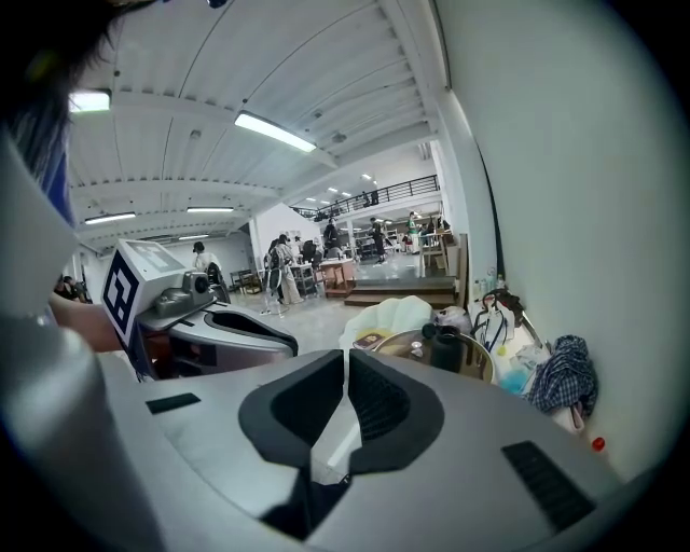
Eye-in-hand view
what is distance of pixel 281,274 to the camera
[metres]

3.631 metres, roughly.

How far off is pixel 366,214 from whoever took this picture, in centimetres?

574.3 centimetres or so.

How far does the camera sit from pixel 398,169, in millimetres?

I'd estimate 5786 millimetres.

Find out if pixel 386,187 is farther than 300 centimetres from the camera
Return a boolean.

True

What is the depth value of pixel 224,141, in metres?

It's roughly 1.700 metres from the lens.

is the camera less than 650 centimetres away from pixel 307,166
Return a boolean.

True

